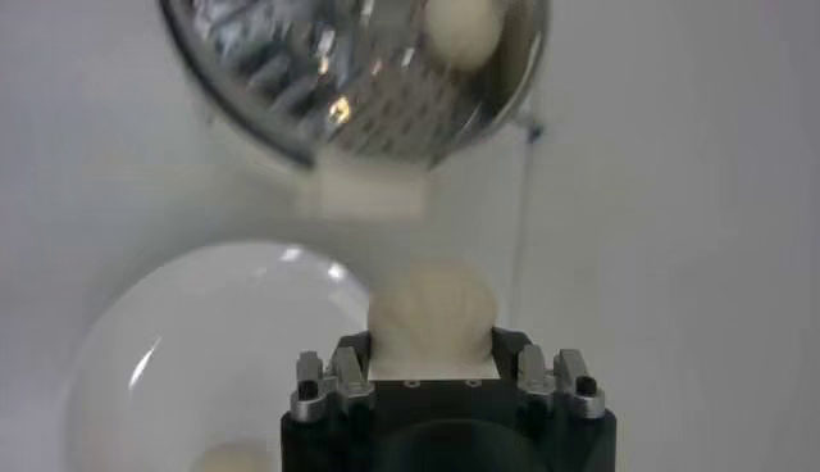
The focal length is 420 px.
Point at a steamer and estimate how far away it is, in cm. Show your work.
Position in the image: (337, 91)
Endpoints: (199, 84), (529, 84)
Apparent span = 529 - 199 = 330 px
Actual span ≈ 24.8 cm
Depth = focal length * actual span / apparent span = 420 * 24.8 / 330 = 31.6 cm
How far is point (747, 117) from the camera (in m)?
0.808
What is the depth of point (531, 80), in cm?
33.7
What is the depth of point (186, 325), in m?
0.413
